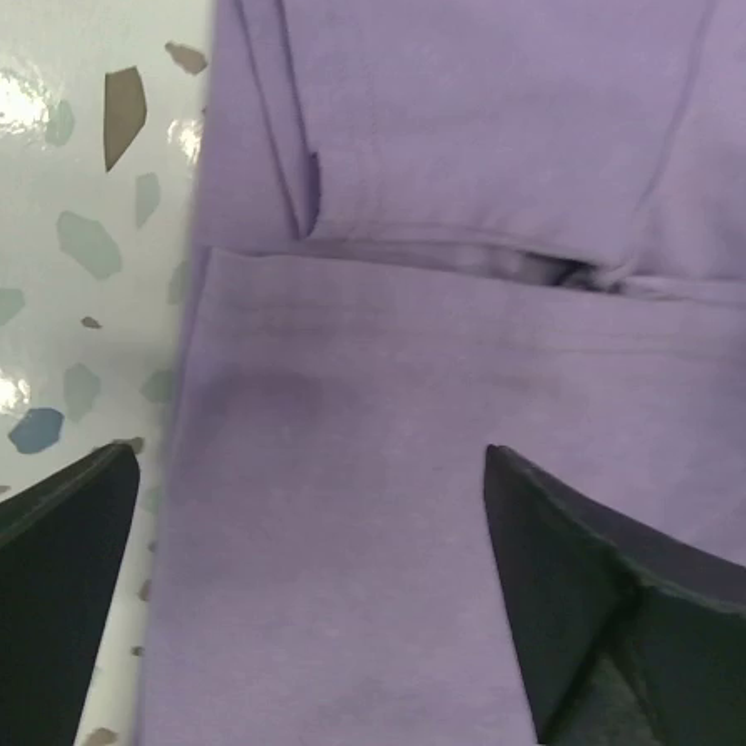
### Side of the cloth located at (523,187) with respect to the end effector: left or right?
right

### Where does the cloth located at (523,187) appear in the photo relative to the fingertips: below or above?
above

